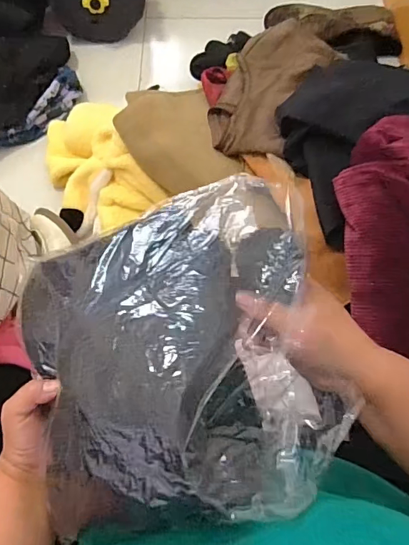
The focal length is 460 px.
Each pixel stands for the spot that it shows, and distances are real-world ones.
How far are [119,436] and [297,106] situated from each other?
1.833 feet

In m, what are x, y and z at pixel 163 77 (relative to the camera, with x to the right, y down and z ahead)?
(-0.109, -0.520, 1.198)

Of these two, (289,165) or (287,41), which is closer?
(289,165)

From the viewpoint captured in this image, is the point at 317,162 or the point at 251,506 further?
the point at 317,162

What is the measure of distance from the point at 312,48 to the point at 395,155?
32.5cm

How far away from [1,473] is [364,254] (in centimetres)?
46.6

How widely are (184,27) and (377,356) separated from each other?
106.4 centimetres

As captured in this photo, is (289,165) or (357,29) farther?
(357,29)

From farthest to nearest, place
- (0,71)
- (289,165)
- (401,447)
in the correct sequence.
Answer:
(0,71) → (289,165) → (401,447)

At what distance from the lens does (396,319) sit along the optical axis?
23.53 inches

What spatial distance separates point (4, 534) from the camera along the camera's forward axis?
37.6cm

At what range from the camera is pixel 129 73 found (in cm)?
103.8

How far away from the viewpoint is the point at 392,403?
360mm

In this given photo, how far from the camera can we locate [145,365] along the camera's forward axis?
33.5cm

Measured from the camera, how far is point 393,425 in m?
0.365

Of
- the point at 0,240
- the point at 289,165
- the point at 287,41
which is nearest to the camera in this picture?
the point at 0,240

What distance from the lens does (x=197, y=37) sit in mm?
1155

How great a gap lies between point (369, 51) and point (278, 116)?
1.324ft

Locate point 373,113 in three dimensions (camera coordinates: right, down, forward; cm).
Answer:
(23.5, -22.2, 64.2)

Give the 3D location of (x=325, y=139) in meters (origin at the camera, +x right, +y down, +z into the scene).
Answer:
(0.171, -0.188, 0.651)

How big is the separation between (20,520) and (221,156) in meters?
0.574

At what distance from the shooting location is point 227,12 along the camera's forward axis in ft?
3.767

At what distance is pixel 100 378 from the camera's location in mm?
345
